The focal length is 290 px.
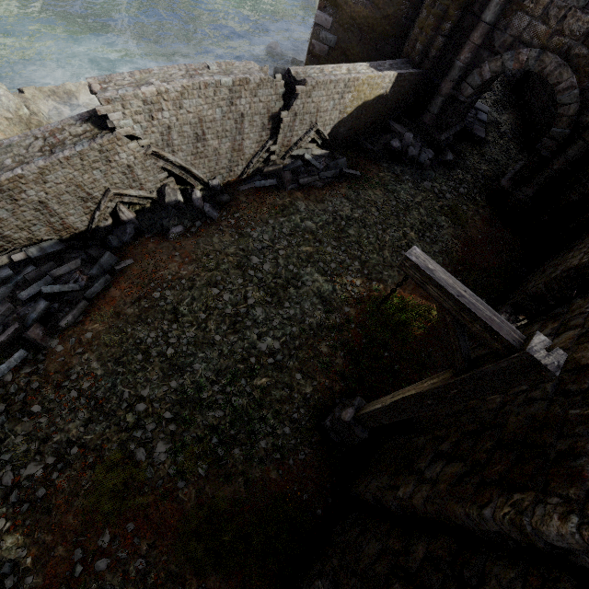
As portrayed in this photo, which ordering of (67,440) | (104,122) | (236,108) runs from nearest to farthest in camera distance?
(67,440) < (104,122) < (236,108)

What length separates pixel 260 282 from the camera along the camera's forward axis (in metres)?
7.71

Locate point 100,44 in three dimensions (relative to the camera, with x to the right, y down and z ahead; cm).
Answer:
(-1119, -1444, 1702)

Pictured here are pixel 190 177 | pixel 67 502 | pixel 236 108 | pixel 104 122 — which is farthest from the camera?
pixel 190 177

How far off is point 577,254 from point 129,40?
24436mm

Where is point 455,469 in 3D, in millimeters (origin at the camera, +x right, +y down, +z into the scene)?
(1893, 2066, 3471)

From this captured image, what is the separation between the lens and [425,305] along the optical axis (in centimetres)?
826

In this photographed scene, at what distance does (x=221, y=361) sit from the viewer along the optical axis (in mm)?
6609

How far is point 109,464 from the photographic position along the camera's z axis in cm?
534

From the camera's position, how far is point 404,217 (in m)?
9.80

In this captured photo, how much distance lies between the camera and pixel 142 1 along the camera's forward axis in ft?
64.0

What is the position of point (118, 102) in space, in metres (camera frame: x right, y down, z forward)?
(-3.61, -3.93, 6.04)

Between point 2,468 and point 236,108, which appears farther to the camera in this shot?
point 236,108

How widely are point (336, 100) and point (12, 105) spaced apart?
34.1 ft

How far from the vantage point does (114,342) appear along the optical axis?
629 centimetres

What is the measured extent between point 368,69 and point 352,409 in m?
10.3

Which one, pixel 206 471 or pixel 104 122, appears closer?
pixel 206 471

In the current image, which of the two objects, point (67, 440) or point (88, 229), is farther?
point (88, 229)

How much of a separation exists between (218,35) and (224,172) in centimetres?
1712

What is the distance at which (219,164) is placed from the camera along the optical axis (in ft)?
28.1

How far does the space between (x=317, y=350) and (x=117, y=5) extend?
25.9 metres

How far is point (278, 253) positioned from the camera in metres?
8.23

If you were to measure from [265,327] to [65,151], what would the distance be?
5581mm
